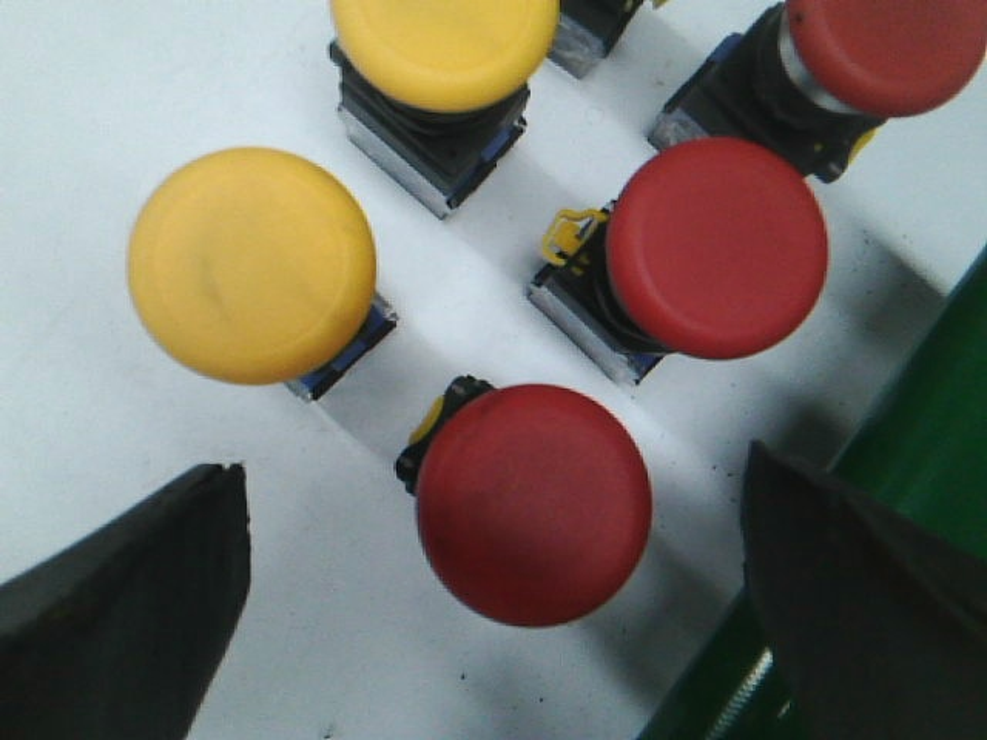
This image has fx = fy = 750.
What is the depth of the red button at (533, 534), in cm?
11.6
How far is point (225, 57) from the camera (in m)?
0.196
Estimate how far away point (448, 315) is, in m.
0.197
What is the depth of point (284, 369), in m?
0.119
